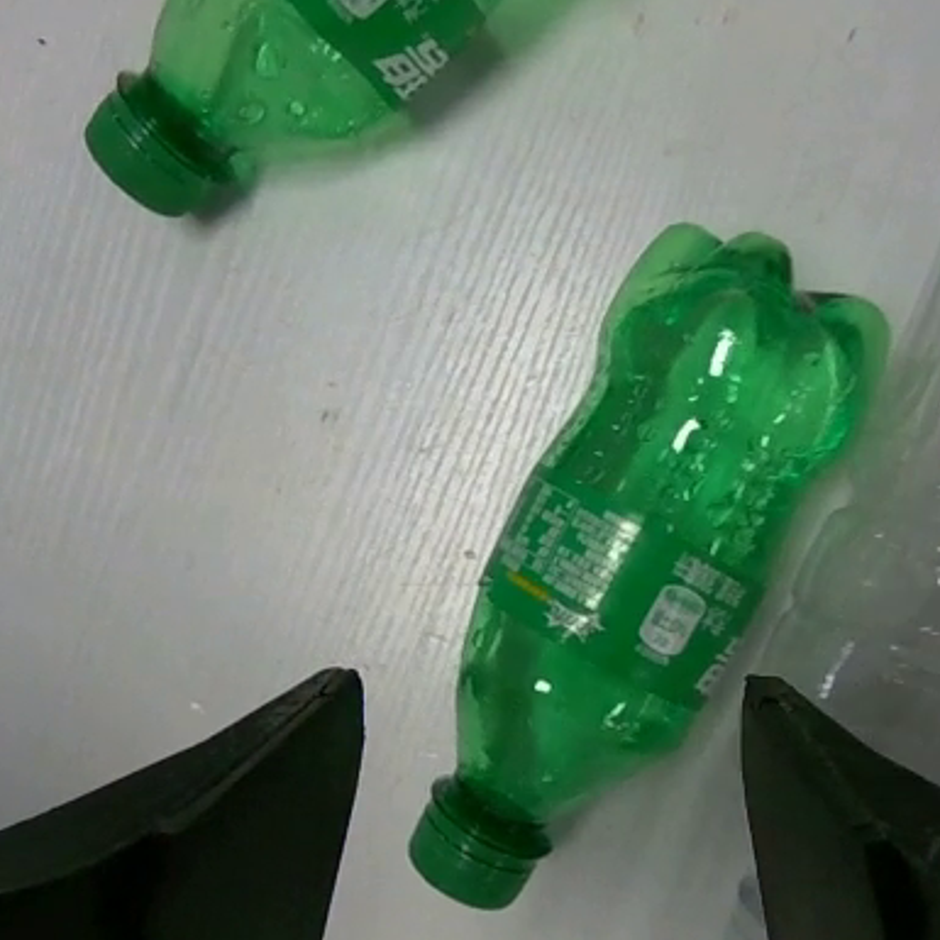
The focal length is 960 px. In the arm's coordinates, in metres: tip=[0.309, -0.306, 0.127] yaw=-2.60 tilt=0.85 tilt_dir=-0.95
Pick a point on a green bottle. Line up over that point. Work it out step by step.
Green bottle: pixel (631, 570)
Going straight down, the gripper lands at: (578, 658)
Offset right in the image ≈ 0.011 m
Offset up in the image ≈ 0.018 m
Image right, in the arm's axes = (cos(yaw), sin(yaw)) = (cos(-2.60), sin(-2.60)) = (-0.857, -0.516)
Image up, in the arm's axes = (-sin(yaw), cos(yaw)) = (0.516, -0.857)
Move = offset right × image right + offset up × image up = 0.011 × (-0.857, -0.516) + 0.018 × (0.516, -0.857) = (0.000, -0.021) m
Goal = tip + move = (0.309, -0.306) + (0.000, -0.021) = (0.309, -0.327) m
Length of the move = √(0.000² + (-0.021)²) = 0.021 m
Lined up before the move (within 0.02 m)? 0.021 ≥ 0.02, so no
